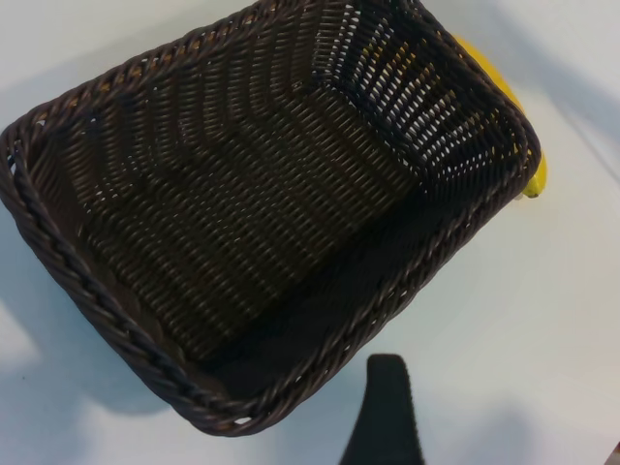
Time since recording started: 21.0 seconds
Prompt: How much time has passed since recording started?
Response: 21.0 seconds

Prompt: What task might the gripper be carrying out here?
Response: It may be moving the basket or reaching for the yellow fruit, though the photo alone doesn't make the task certain.

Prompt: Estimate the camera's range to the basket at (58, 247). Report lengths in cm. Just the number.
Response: 17.1

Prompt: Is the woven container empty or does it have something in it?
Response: The woven container looks empty.

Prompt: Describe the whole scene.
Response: A dark brown, rectangular woven basket sits at an angle on a pale surface, with nothing visible inside it. A yellow banana is partly hidden behind its right end. A blurry dark shape, probably part of the gripper, pokes in from the bottom edge.

